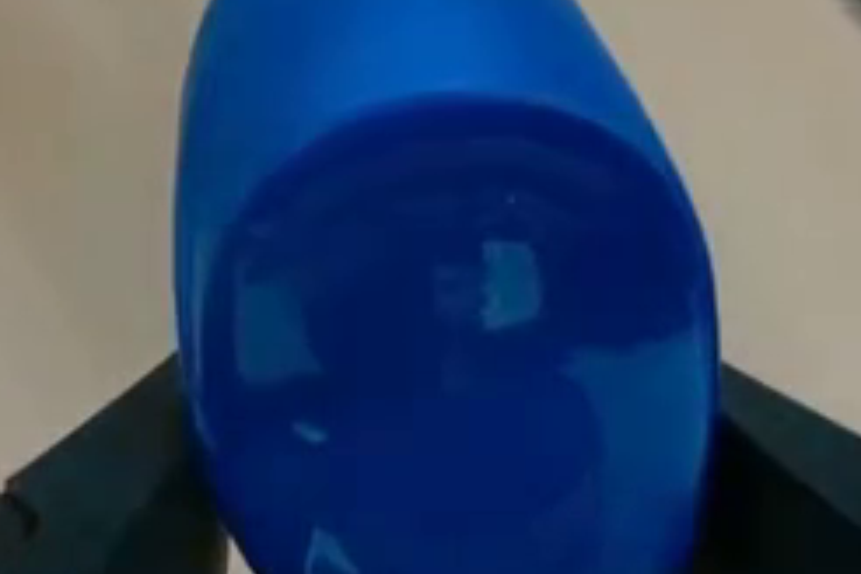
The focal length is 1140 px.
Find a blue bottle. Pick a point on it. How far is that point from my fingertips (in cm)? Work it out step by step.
Where the fingertips would meet: at (461, 388), depth ≈ 10.9 cm
Blue bottle: at (446, 281), depth ≈ 7.5 cm
Forward = object depth - fingertip depth = 7.5 - 10.9 = -3.4 cm
Right of the fingertips ≈ -0.4 cm
Down from the fingertips ≈ -1.3 cm
Straight-line distance = √(forward² + right² + down²) = √((-3.4)² + (-0.4)² + (-1.3)²) = 3.7 cm
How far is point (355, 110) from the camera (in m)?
0.073
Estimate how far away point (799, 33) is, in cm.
18.7
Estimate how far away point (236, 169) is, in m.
0.078
